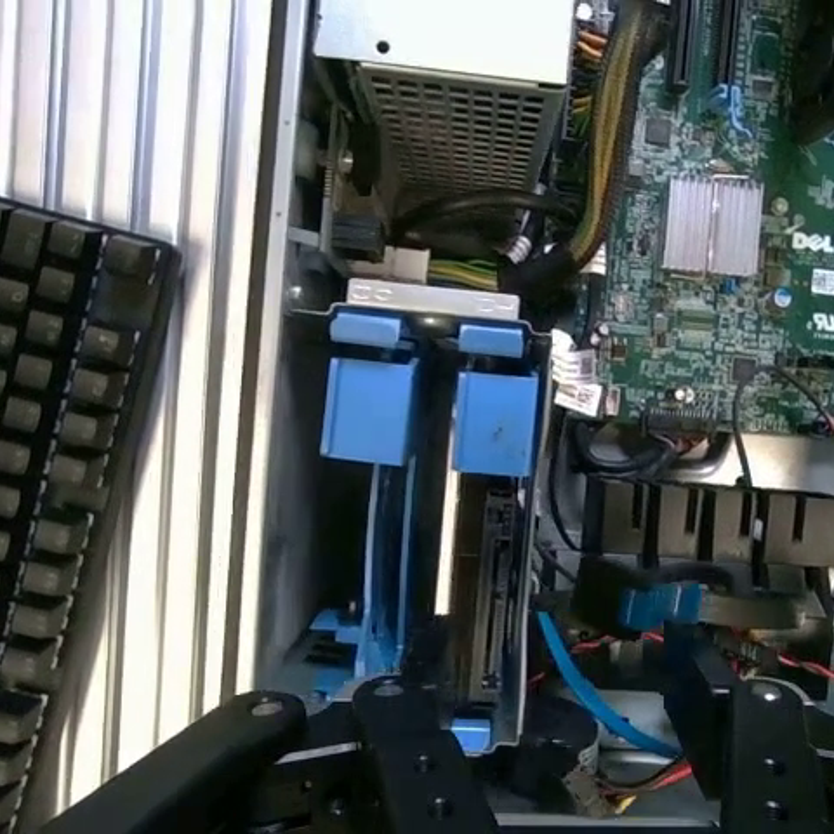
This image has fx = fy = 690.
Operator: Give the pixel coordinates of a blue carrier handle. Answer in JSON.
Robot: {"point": [496, 423]}
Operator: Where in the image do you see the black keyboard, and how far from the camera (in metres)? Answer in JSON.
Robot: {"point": [42, 489], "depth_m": 0.298}
